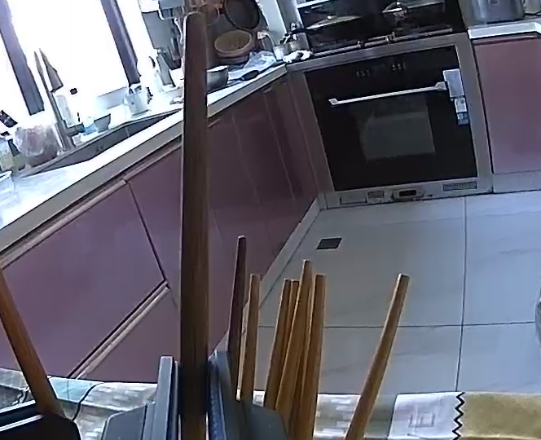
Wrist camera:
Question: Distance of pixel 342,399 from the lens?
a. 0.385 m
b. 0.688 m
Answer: a

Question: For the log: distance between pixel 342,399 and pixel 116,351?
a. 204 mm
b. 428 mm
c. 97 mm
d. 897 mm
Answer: d

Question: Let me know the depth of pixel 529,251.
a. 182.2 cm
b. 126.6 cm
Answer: a

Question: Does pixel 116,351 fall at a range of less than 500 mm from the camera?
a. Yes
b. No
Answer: b

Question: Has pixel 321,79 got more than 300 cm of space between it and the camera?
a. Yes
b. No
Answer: b

